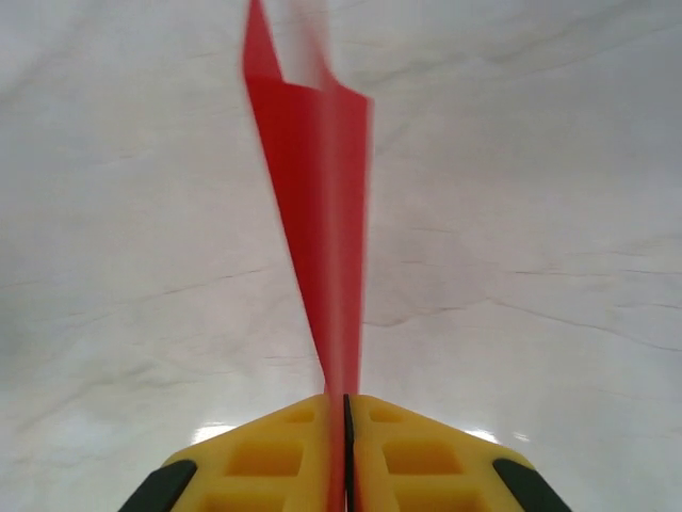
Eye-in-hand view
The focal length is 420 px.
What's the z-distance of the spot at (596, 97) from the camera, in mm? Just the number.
198

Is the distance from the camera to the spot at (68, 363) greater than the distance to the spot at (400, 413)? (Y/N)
Y

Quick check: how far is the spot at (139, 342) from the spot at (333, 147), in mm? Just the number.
157

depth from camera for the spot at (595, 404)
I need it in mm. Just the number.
207

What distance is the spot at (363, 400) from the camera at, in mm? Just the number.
84

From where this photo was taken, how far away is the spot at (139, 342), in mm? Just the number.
241

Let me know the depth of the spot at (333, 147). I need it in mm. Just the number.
221

